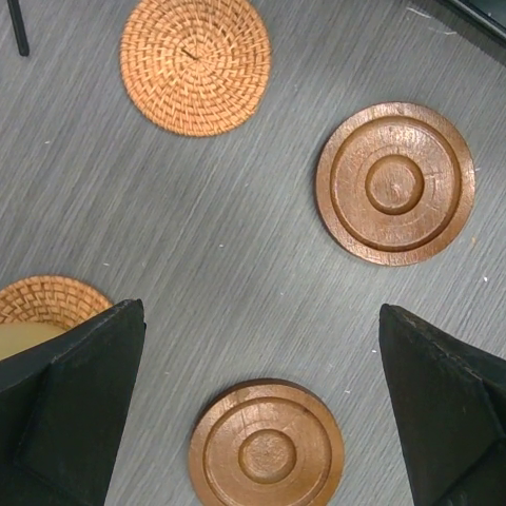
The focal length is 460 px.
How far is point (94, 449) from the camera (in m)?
0.11
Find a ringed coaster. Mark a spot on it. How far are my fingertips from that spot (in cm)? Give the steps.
Where the fingertips would meet: pixel (259, 310), depth ≈ 14.9 cm
Ringed coaster: pixel (194, 47), depth ≈ 29.4 cm
Ahead = object depth - fingertip depth = 29.4 - 14.9 = 14.5 cm
Right of the fingertips ≈ -4.5 cm
Down from the fingertips ≈ -15.3 cm
Straight-line distance = √(ahead² + right² + down²) = √(14.5² + (-4.5)² + (-15.3)²) = 21.6 cm
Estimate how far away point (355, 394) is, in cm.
32.7
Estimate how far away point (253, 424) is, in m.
0.32
